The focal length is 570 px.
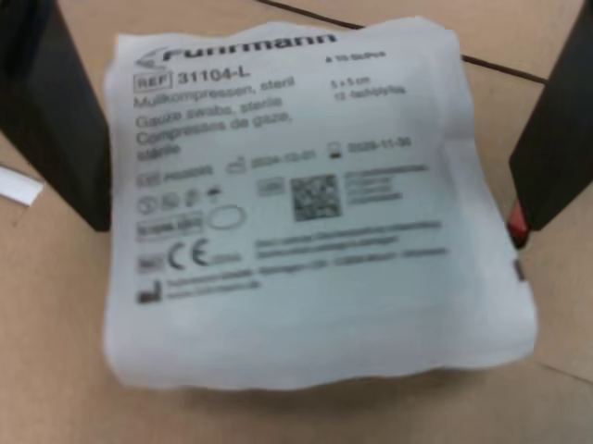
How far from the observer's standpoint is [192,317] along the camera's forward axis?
0.301 feet

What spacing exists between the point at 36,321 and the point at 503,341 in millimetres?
91

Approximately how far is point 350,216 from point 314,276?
12 mm

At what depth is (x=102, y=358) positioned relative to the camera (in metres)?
0.116

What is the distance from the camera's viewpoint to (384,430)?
10.9 centimetres

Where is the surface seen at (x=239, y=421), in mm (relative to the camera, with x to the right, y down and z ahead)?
(-11, 38, 110)

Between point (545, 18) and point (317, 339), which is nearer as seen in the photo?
point (317, 339)

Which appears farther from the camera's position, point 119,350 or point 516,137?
point 516,137

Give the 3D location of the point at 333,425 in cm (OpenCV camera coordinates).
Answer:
(0.6, 3.9, 10.9)

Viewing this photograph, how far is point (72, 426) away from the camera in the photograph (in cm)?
11.0

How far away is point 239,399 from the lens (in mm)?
111

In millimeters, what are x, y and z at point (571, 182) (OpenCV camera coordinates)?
(47, -7, 99)

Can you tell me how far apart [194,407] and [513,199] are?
83 millimetres

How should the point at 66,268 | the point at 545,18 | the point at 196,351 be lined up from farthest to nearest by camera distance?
the point at 545,18 → the point at 66,268 → the point at 196,351

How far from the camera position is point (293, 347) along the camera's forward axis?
9.2 cm

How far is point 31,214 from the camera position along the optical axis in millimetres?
131

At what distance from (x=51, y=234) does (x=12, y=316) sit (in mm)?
19

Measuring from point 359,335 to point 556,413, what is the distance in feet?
0.154

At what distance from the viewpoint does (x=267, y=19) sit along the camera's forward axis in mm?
159

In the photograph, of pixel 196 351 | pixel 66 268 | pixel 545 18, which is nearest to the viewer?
pixel 196 351

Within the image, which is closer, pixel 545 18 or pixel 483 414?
pixel 483 414

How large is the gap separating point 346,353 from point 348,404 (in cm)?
2.2

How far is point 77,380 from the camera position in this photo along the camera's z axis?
4.47 inches
